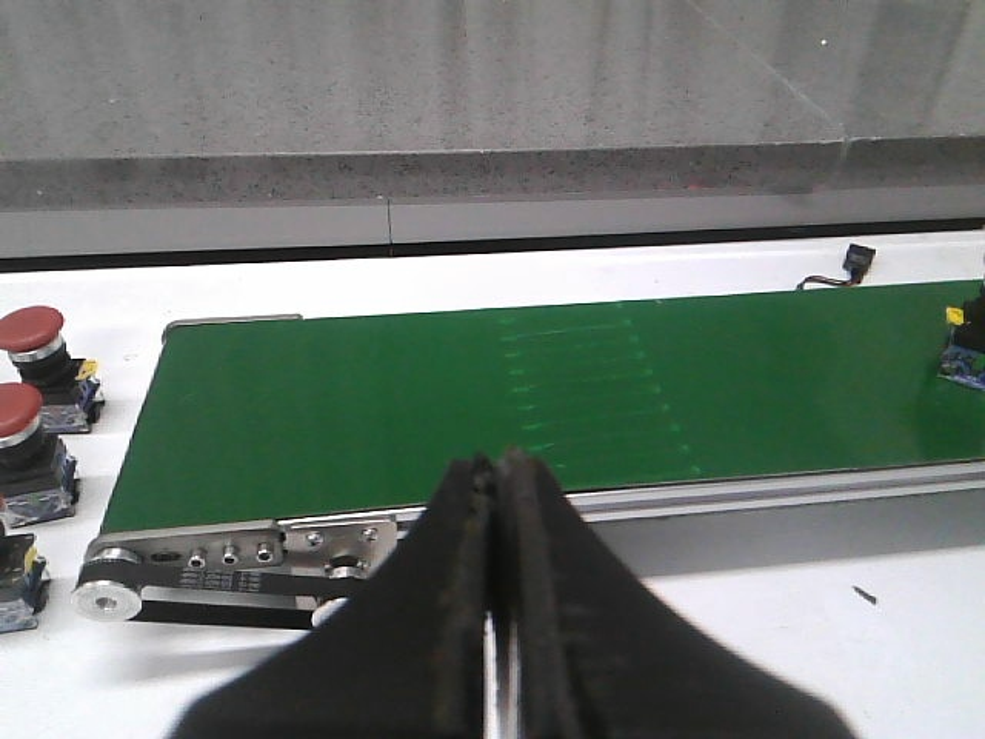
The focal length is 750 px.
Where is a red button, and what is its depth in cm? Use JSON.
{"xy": [33, 327], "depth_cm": 42.8}
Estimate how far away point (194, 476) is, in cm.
35.4
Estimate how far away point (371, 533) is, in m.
0.343
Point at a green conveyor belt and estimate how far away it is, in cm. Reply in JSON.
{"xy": [274, 419], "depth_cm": 38.5}
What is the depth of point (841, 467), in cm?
36.7
